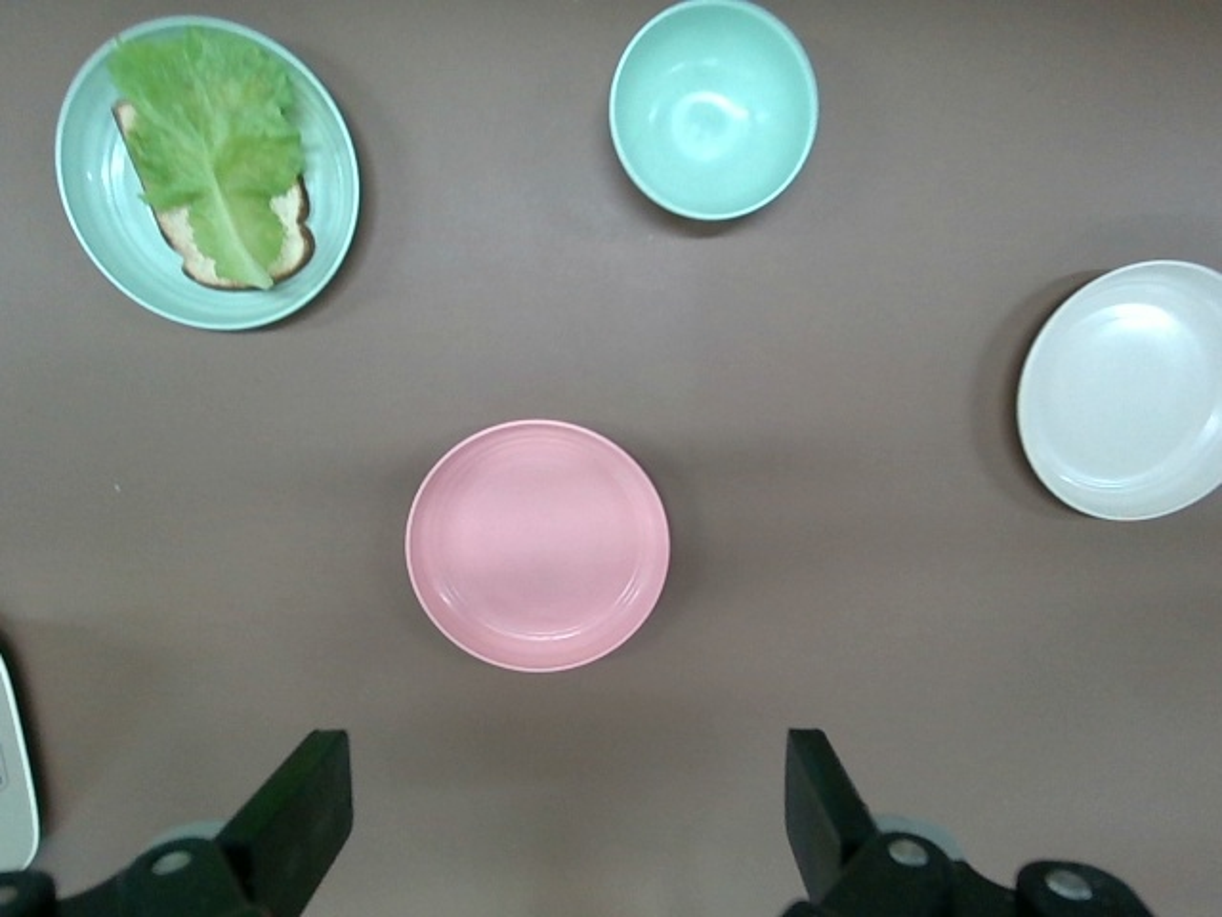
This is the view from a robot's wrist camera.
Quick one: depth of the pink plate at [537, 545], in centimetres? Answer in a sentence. Along the camera's viewing axis, the pink plate at [537, 545] is 57.8 centimetres out.
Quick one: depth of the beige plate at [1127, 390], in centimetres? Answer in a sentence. Along the camera's viewing axis, the beige plate at [1127, 390] is 56.3 centimetres out.
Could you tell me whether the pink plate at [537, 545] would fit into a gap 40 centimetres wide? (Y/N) Y
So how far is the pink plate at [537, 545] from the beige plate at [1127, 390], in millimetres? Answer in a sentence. The 3D distance between the pink plate at [537, 545] and the beige plate at [1127, 390] comes to 469 millimetres.
